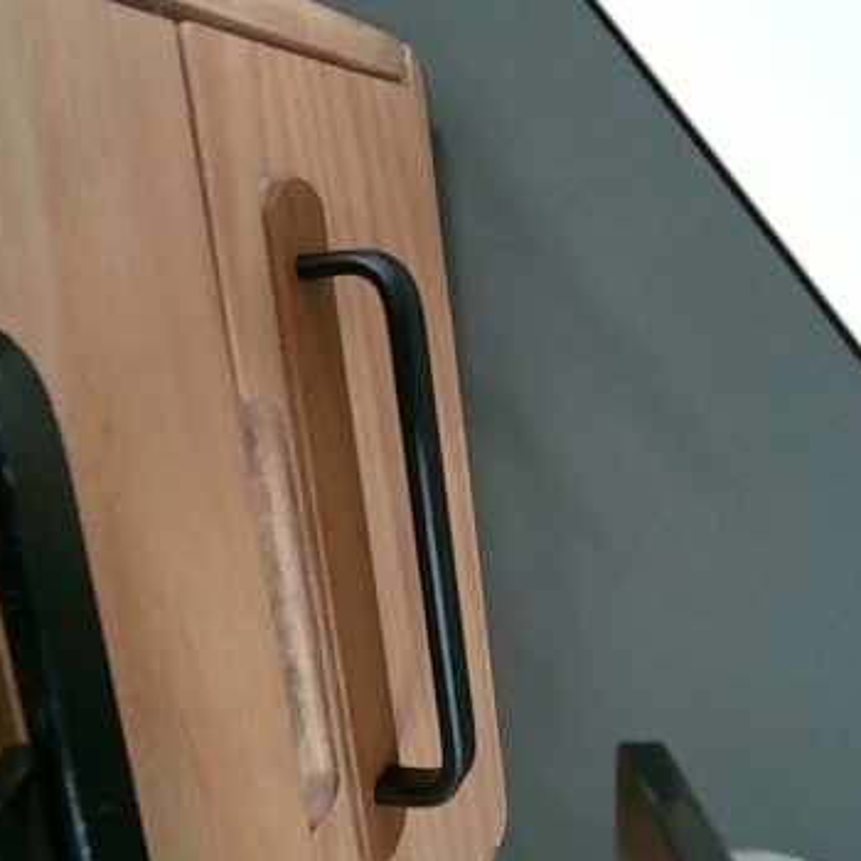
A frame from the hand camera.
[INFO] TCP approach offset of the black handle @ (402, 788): 13.0 cm.
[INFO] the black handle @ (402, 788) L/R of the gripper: Right.
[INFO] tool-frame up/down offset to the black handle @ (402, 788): Down: 7.4 cm.
